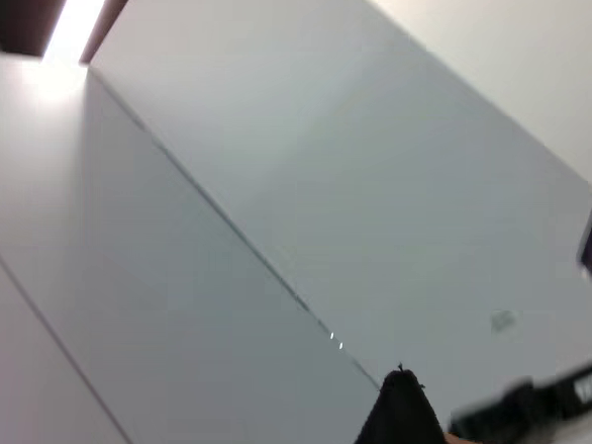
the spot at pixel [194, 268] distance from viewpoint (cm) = 85.6
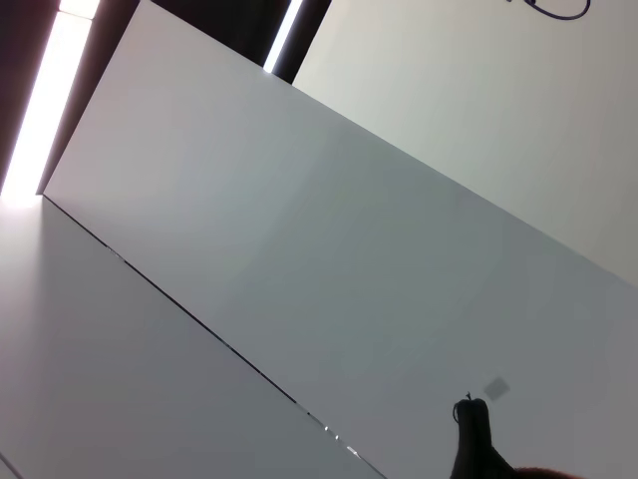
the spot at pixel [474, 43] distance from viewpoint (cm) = 162.7
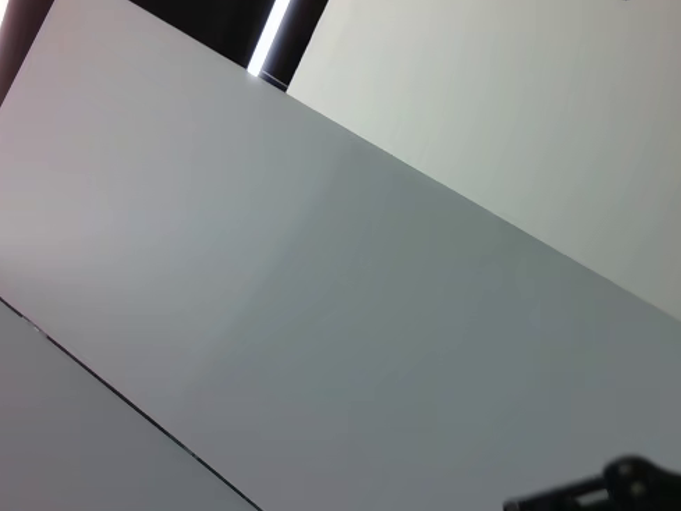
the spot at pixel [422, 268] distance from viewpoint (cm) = 84.8
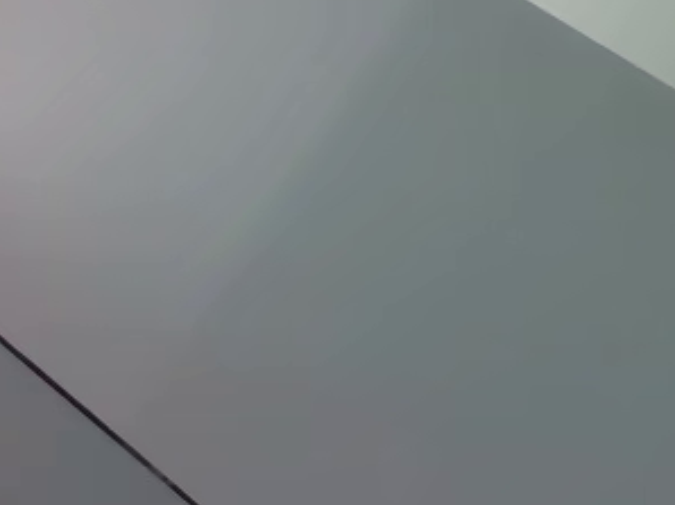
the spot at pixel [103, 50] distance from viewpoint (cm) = 95.7
